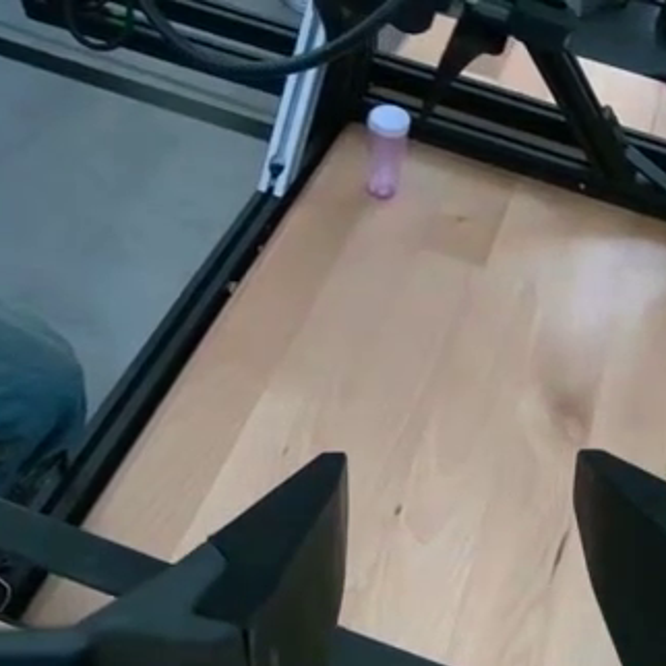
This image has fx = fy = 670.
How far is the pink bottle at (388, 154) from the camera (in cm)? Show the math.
True span ~ 6.5 cm
Endpoints: (388, 106), (388, 197)
Apparent span = 197 - 106 = 91 px
Depth = focal length * true span / apparent span = 670 * 6.5 / 91 = 47.9 cm
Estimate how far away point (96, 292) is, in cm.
119.1
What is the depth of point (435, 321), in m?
0.438
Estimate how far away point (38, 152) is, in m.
1.364
